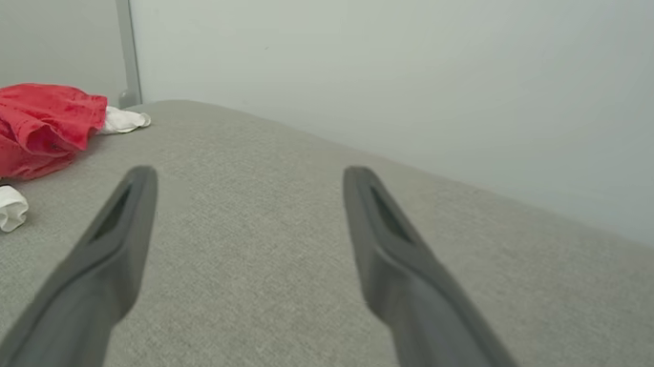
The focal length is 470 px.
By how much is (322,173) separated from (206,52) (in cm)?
49.8

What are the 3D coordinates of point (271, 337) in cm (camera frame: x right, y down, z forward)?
(-3.2, 8.9, 27.1)

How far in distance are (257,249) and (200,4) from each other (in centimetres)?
62.6

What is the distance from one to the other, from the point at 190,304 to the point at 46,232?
0.483 ft

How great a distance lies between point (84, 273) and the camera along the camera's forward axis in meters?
0.07

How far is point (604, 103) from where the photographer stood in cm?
52.6

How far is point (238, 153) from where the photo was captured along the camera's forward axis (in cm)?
48.2

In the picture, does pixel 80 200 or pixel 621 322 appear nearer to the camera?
pixel 621 322

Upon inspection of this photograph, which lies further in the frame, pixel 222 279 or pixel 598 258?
pixel 598 258

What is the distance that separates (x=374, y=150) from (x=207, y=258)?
422mm

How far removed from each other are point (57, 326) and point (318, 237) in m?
0.29

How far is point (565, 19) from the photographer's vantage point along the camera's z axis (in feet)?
1.69

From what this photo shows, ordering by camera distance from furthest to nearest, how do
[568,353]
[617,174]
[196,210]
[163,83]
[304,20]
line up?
[163,83], [304,20], [617,174], [196,210], [568,353]

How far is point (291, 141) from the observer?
539mm

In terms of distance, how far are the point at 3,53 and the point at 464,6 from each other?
2.522ft

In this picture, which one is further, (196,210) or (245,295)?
(196,210)

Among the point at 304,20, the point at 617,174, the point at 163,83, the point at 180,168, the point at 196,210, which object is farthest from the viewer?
the point at 163,83

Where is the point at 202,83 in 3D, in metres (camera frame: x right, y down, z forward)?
(-0.242, -0.197, 0.874)

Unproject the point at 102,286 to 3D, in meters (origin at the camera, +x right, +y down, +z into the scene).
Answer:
(-0.038, 0.018, 0.075)

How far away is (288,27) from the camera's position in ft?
2.34

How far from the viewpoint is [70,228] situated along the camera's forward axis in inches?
13.42

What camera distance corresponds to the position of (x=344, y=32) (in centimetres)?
66.4

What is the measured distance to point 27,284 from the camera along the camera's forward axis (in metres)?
0.29
